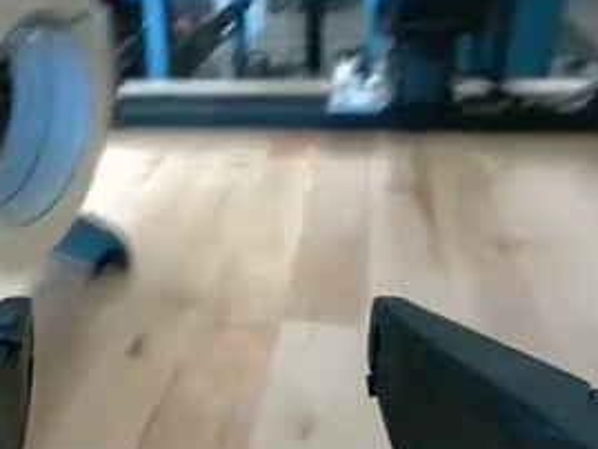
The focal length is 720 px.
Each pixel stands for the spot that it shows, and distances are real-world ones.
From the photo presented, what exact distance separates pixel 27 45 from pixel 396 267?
266mm

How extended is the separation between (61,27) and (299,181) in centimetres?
33.8

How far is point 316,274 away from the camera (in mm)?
448

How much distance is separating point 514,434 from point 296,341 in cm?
30.7

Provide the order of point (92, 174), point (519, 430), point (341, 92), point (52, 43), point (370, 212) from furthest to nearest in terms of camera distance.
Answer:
1. point (341, 92)
2. point (370, 212)
3. point (92, 174)
4. point (52, 43)
5. point (519, 430)

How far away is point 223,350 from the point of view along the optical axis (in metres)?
0.373

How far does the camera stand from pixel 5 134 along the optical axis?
291 mm

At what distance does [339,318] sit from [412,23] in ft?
1.111

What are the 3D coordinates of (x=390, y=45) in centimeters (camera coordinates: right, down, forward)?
(7.8, -16.1, 67.1)

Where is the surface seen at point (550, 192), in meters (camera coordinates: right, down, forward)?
(0.175, -0.024, 0.564)

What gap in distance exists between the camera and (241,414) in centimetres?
32.8

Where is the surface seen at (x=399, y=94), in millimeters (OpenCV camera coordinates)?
(87, -119, 688)

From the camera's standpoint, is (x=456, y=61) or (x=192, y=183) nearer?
(x=192, y=183)

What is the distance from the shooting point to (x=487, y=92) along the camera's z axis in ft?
2.298

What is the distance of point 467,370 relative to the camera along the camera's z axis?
0.285 ft

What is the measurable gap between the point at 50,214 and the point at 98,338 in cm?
12.2

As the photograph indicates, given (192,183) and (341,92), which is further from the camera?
(341,92)

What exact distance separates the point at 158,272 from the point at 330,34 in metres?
3.249

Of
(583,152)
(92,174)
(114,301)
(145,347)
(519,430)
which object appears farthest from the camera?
(583,152)

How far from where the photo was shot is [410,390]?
0.324 ft

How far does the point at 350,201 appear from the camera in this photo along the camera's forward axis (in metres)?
0.548

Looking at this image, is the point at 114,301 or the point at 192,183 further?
the point at 192,183

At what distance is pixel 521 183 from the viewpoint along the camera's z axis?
0.578 metres
